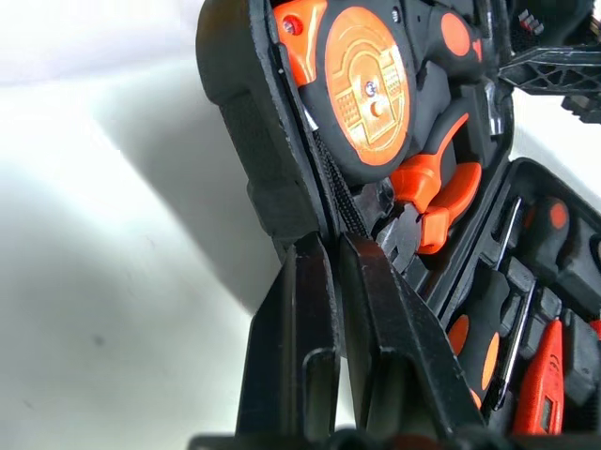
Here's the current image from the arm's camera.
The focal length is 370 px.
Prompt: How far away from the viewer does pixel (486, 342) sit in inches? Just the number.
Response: 6.4

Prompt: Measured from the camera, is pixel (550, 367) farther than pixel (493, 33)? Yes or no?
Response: No.

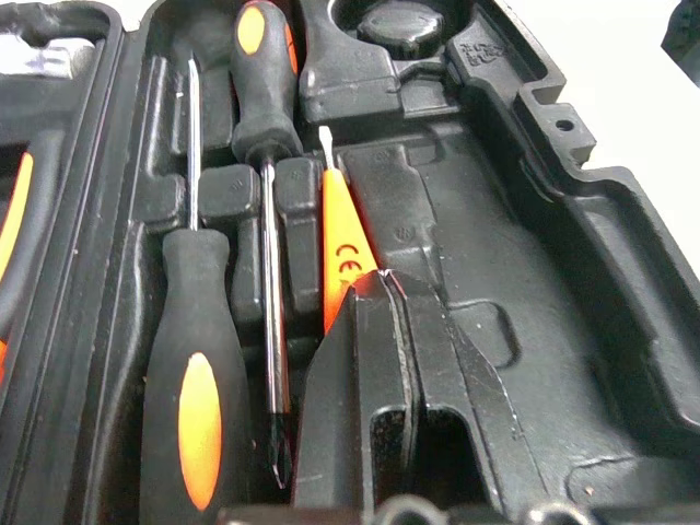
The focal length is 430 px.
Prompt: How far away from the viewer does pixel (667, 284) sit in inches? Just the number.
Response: 4.0

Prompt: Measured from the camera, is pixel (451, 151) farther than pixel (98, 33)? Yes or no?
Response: No.

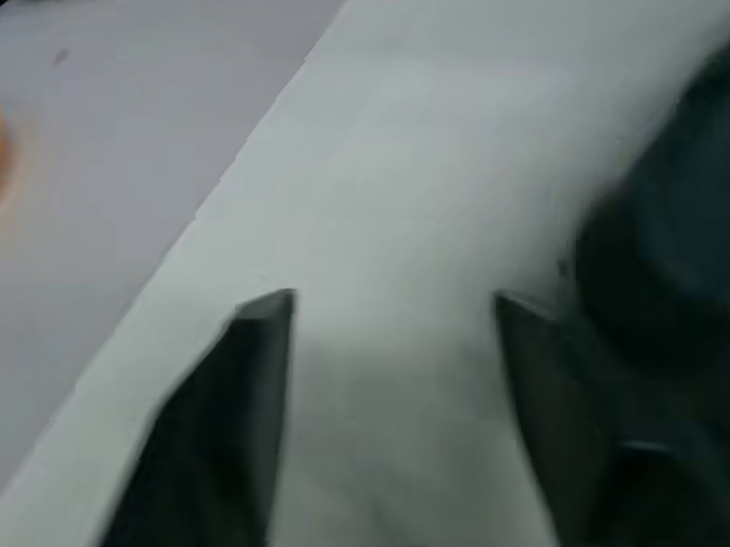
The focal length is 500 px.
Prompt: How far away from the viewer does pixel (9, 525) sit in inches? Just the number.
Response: 5.1

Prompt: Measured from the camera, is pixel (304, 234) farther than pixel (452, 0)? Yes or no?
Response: No.

